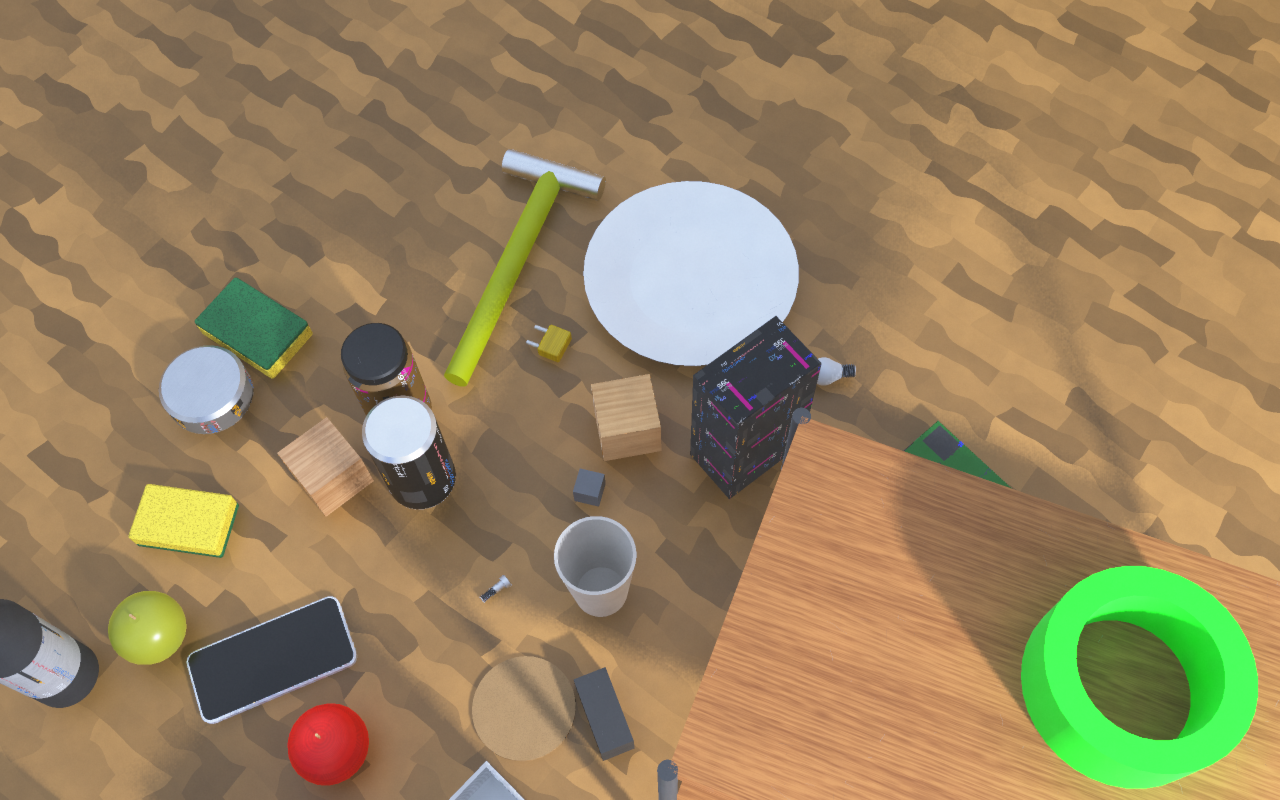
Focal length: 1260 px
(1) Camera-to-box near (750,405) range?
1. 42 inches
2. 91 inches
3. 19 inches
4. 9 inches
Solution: 1. 42 inches
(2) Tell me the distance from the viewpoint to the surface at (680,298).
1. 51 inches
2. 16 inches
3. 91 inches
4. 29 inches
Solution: 1. 51 inches
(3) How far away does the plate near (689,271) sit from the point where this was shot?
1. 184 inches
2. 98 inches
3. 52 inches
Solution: 3. 52 inches
